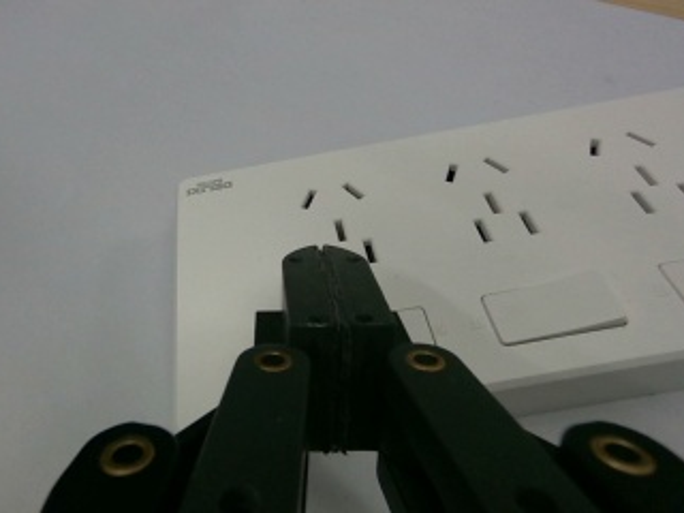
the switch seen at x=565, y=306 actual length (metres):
0.03
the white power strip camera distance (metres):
0.12
